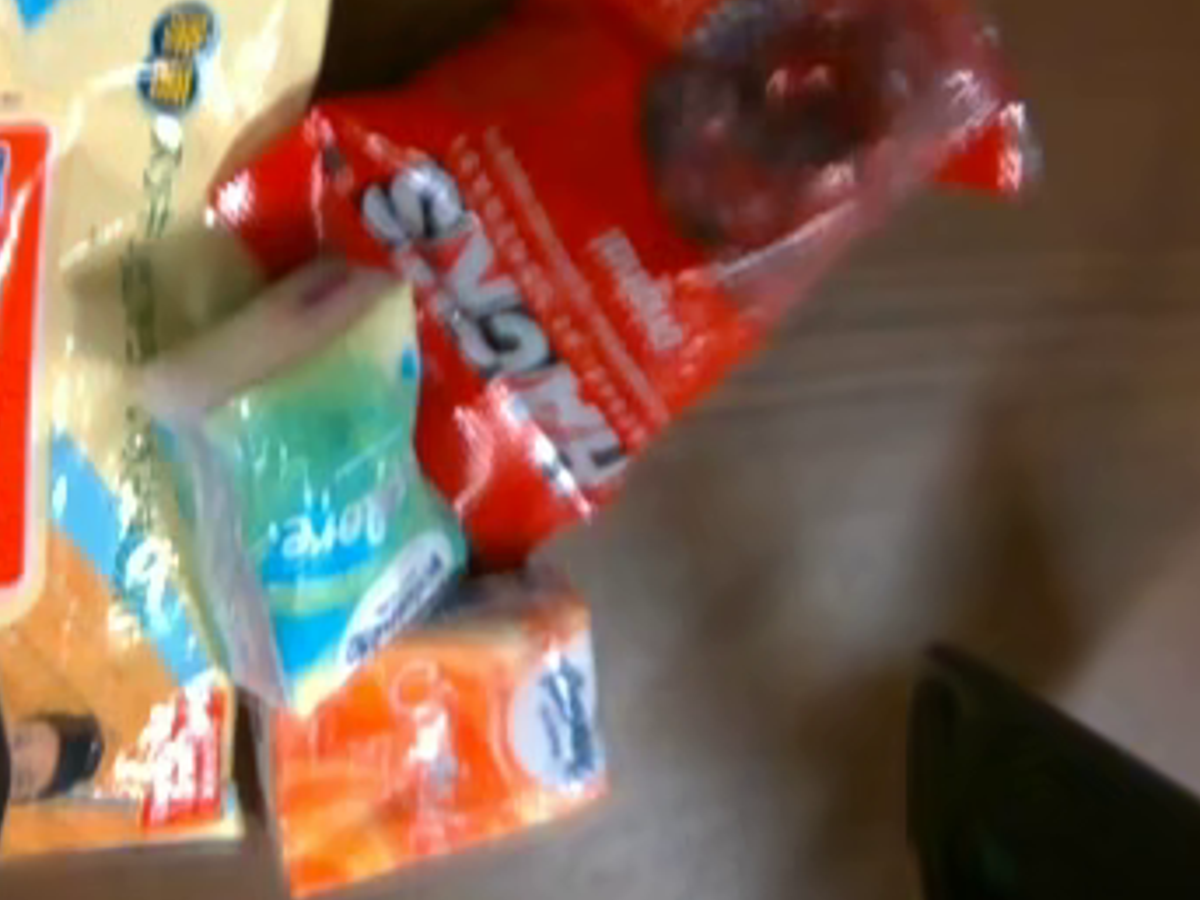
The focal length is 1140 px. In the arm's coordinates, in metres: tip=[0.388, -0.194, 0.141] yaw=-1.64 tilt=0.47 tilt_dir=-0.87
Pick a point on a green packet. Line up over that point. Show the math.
Green packet: at (323, 541)
Spot straight below the gripper: (239, 428)
Error right in the image ≈ 0.014 m
Error up in the image ≈ -0.021 m
Image right, in the arm's axes = (cos(yaw), sin(yaw)) = (cos(-1.64), sin(-1.64)) = (-0.069, -0.998)
Image up, in the arm's axes = (-sin(yaw), cos(yaw)) = (0.998, -0.069)
Move = error right × image right + error up × image up = 0.014 × (-0.069, -0.998) + (-0.021) × (0.998, -0.069) = (-0.022, -0.013) m
Target = tip + move = (0.388, -0.194) + (-0.022, -0.013) = (0.366, -0.207) m
Distance to move = √((-0.022)² + (-0.013)²) = 0.026 m
Already lined up (within 0.02 m)? 0.026 ≥ 0.02, so no
